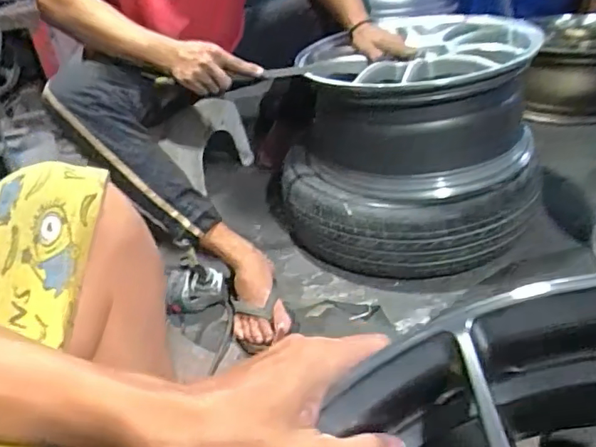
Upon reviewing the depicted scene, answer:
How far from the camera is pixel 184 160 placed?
1.270 m

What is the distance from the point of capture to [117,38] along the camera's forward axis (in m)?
0.941

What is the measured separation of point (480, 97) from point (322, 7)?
18.11 inches

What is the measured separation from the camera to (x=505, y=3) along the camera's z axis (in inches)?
70.54

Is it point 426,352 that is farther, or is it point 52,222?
point 52,222

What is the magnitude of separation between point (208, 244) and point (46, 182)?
1.879 feet

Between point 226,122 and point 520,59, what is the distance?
761 mm

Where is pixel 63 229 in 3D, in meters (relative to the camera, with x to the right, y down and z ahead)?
(-0.146, 0.004, 0.323)

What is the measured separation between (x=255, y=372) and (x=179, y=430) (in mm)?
47

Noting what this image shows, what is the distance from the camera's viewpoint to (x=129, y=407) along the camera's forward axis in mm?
250

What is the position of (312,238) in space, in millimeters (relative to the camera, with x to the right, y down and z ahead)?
(28, 28, 1009)

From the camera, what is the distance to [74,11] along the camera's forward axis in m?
0.933

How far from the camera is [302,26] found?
1.199 meters

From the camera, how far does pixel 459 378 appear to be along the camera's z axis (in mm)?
290

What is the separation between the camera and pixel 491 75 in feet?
2.593

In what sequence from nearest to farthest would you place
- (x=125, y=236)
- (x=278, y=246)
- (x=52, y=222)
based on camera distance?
(x=52, y=222)
(x=125, y=236)
(x=278, y=246)

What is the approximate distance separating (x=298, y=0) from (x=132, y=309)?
3.225ft

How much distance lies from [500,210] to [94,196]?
73.1 centimetres

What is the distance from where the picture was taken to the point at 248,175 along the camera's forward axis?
1.418m

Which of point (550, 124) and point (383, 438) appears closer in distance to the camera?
point (383, 438)

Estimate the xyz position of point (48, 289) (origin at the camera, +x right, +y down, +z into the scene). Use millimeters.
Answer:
(-148, 39, 309)

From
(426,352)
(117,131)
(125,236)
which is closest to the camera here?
(426,352)

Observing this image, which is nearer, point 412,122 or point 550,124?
point 412,122
